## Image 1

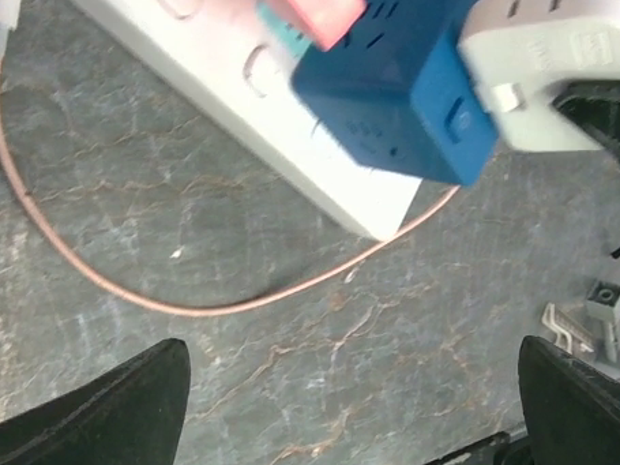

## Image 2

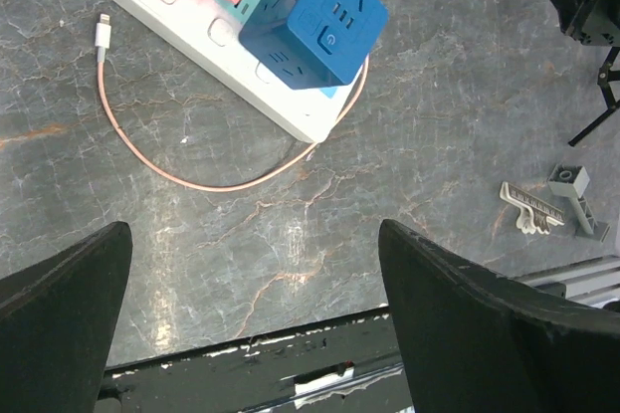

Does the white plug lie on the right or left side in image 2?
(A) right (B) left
B
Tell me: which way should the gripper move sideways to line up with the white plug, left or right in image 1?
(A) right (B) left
A
